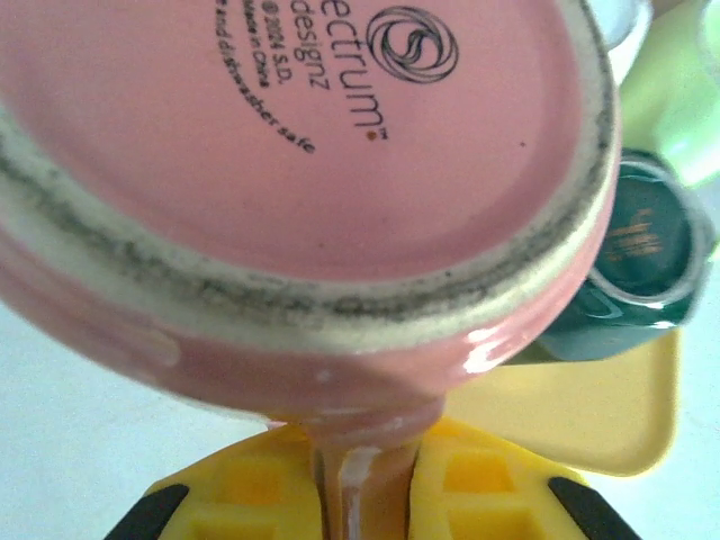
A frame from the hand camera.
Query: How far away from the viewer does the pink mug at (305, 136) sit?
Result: 55 millimeters
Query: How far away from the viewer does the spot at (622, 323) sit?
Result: 129 millimeters
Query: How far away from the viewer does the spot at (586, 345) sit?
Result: 142 millimeters
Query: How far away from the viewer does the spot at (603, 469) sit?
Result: 224 millimeters
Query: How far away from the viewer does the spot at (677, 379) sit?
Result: 239 millimeters
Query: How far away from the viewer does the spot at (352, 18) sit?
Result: 62 millimeters
